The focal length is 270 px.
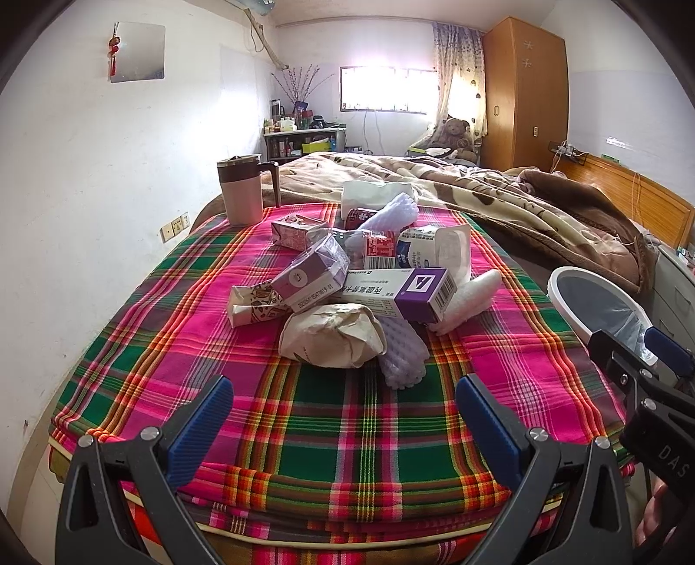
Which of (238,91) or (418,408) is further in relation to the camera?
(238,91)

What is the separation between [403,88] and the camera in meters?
2.008

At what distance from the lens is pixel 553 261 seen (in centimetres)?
53.7

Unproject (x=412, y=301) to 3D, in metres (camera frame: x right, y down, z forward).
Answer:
(0.047, 0.001, 0.177)

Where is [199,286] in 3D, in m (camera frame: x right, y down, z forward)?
(-0.186, -0.018, 0.310)

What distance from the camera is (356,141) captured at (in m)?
2.411

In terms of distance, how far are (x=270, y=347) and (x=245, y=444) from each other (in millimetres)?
98

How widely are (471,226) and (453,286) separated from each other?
0.350 m

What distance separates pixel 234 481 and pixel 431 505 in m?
0.118

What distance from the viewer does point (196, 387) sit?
191 millimetres

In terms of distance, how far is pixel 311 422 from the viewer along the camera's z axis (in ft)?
0.560

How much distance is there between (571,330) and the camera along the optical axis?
0.230 metres

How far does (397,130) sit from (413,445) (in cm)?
285.2

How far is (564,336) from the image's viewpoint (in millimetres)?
222

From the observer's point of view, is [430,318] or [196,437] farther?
[430,318]

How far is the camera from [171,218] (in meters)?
1.246

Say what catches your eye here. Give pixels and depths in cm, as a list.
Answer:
- purple-and-white medicine box (398, 294): 19.0 cm
- crumpled paper bag (332, 335): 17.4 cm
- small purple carton (310, 276): 20.9 cm
- pink mug (242, 191): 44.0 cm
- plaid blanket (208, 330): 24.9 cm

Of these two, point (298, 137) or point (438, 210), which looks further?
point (298, 137)
